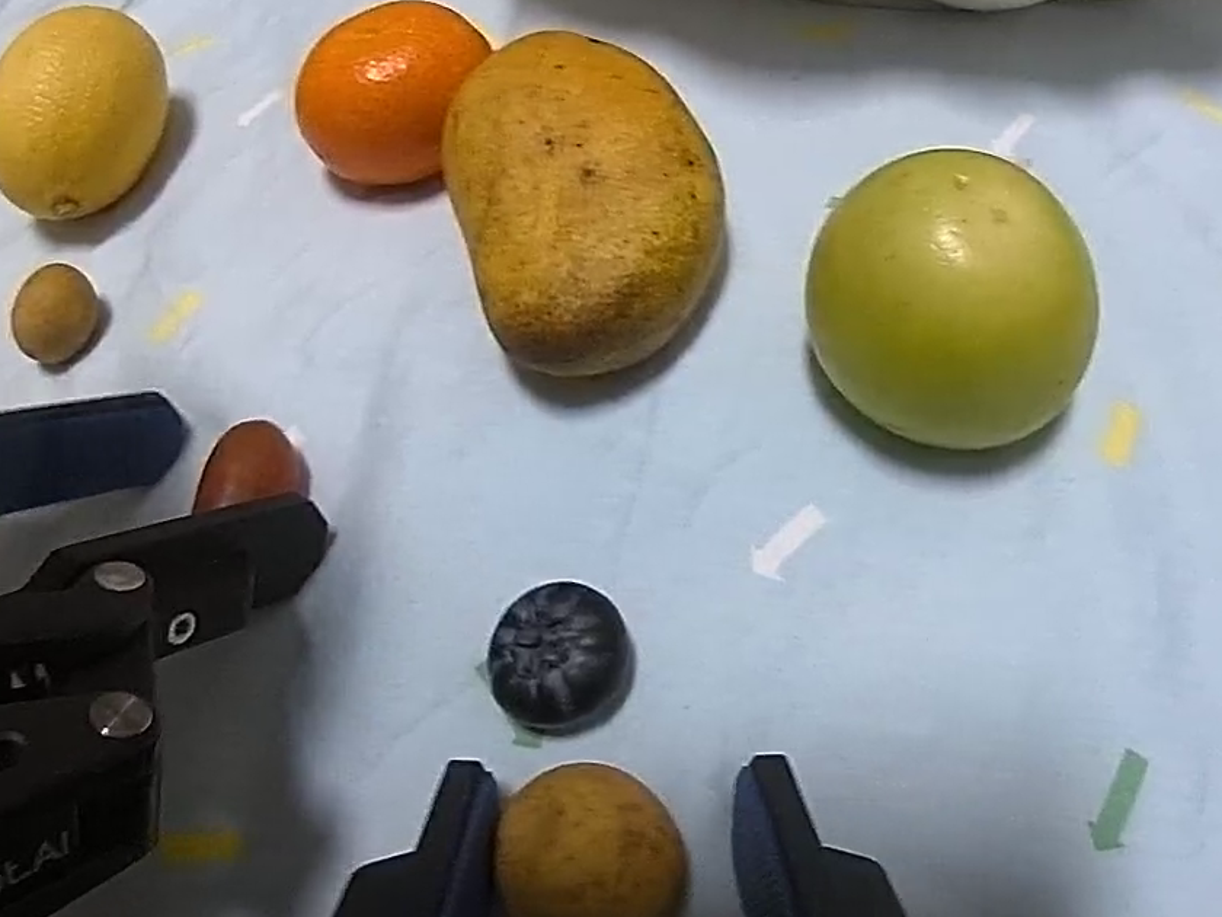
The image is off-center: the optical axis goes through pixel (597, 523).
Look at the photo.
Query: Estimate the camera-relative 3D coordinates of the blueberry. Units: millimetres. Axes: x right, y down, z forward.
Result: -8, 15, 125
